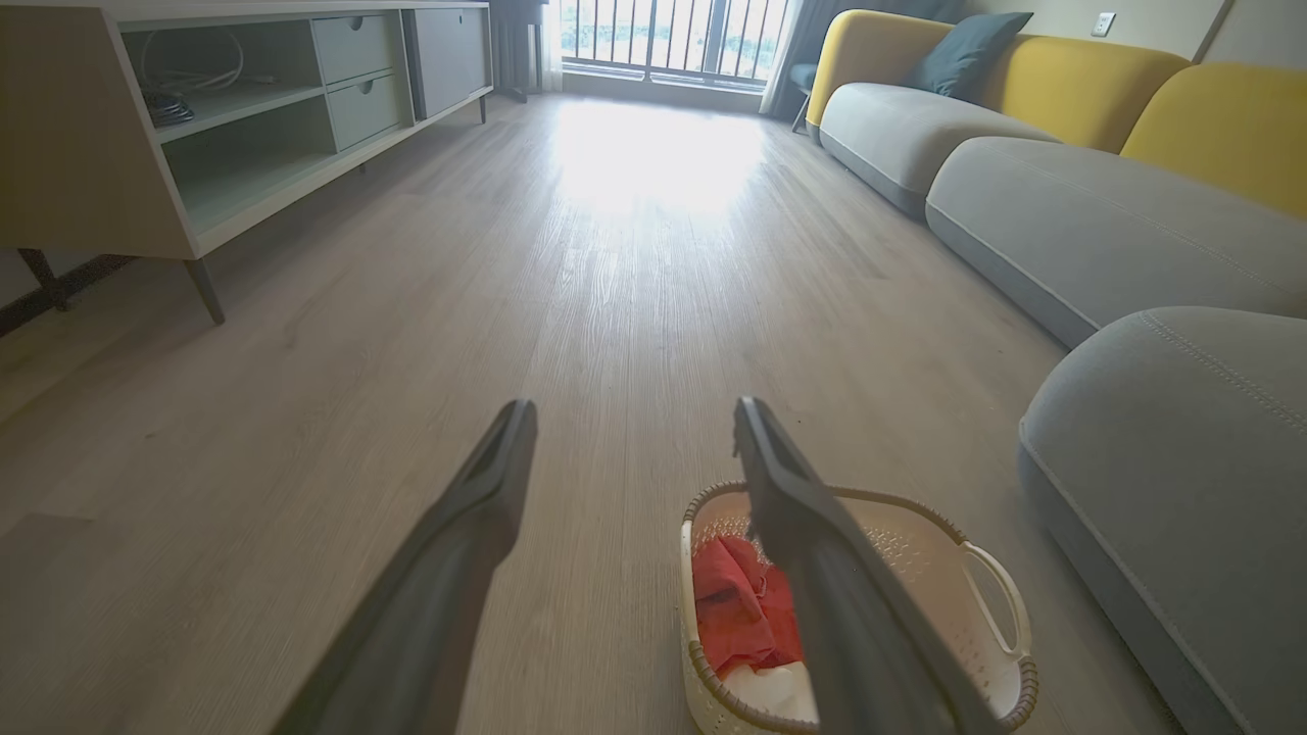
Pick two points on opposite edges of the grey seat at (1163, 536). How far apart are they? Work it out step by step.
Physical size ≈ 42.0 cm
Edge pixels: (1163, 308), (1163, 694)
Apparent size = 694 - 308 = 386 px
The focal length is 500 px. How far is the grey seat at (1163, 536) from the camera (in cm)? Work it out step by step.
Distance = focal length × physical size / apparent size = 500 × 42.0 / 386 = 54.4 cm
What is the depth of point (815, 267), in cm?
140.3
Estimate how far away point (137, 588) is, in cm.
53.7
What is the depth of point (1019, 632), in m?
0.413
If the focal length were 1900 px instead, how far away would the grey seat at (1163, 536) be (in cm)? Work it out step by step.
Distance = focal length × physical size / apparent size = 1900 × 42.0 / 386 = 206.7 cm
